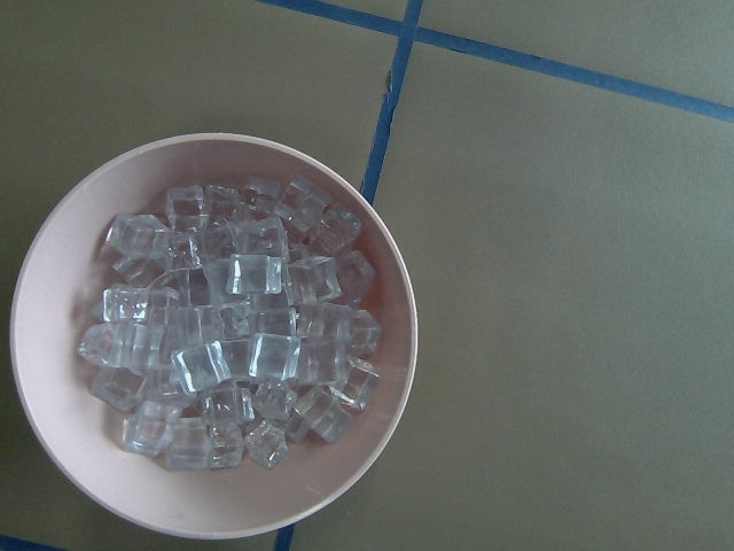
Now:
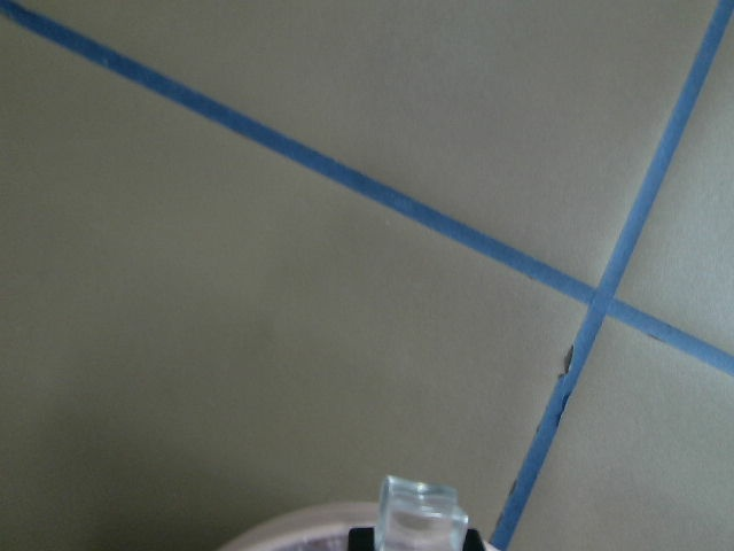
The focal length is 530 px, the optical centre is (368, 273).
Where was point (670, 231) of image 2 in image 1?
out of view
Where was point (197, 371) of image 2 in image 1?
[110, 141]
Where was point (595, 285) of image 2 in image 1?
[401, 19]
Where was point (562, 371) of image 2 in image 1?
[385, 91]
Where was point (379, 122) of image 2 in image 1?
out of view
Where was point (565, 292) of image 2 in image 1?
[377, 29]
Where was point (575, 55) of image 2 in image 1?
out of view
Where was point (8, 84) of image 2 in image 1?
out of view
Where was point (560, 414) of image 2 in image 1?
[390, 124]
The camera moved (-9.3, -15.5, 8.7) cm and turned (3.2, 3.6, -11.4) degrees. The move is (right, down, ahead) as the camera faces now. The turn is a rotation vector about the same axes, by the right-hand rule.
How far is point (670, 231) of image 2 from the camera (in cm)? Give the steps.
Match in image 1: out of view, so can't triangulate
Depth ≈ 29.4 cm
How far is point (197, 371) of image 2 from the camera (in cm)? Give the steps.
Match in image 1: (110, 141)
Lens distortion: small
Corrected for the turn = (110, 141) rotated by (-3.2, -3.6, 11.4) degrees = (101, 116)
Shift in y = 116 - 371 = -255 px
Pixels from centre = 116 - 273 = -157 px
Depth = (focal length × move down - pixels from centre × move ahead) / shift = (530 × (-15.5) - (-157) × 8.7) / (-255) = (-8215 - (-1365.9)) / (-255) = -6849.1 / (-255) = 26.9 cm
